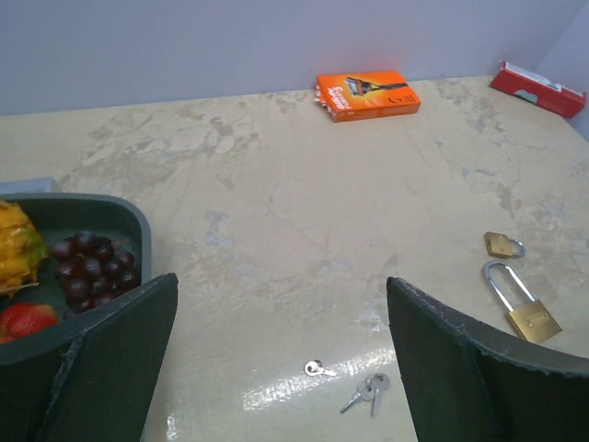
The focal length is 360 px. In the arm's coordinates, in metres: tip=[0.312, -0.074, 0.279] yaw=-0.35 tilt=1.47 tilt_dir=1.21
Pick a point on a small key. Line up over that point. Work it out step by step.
Small key: at (364, 391)
Going straight down, the gripper lands at: (256, 401)
Error right in the image ~ 0.115 m
Error up in the image ~ 0.012 m
Image right, in the arm's axes = (cos(yaw), sin(yaw)) = (cos(-0.35), sin(-0.35)) = (0.939, -0.343)
Image up, in the arm's axes = (-sin(yaw), cos(yaw)) = (0.343, 0.939)
Move = error right * image right + error up * image up = 0.115 * (0.939, -0.343) + 0.012 * (0.343, 0.939) = (0.112, -0.028) m
Target = tip + move = (0.312, -0.074) + (0.112, -0.028) = (0.424, -0.102) m
Distance to move = sqrt(0.112**2 + (-0.028)**2) = 0.115 m
Lined up already (within 0.02 m)? 0.115 >= 0.02, so no
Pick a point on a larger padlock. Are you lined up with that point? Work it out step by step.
Larger padlock: at (530, 319)
Going straight down, the gripper lands at: (256, 401)
Error right in the image ~ 0.338 m
Error up in the image ~ 0.098 m
Image right, in the arm's axes = (cos(yaw), sin(yaw)) = (cos(-0.35), sin(-0.35)) = (0.939, -0.343)
Image up, in the arm's axes = (-sin(yaw), cos(yaw)) = (0.343, 0.939)
Move = error right * image right + error up * image up = 0.338 * (0.939, -0.343) + 0.098 * (0.343, 0.939) = (0.351, -0.024) m
Target = tip + move = (0.312, -0.074) + (0.351, -0.024) = (0.663, -0.098) m
Distance to move = sqrt(0.351**2 + (-0.024)**2) = 0.352 m
Lined up (within 0.02 m)? 0.352 >= 0.02, so no
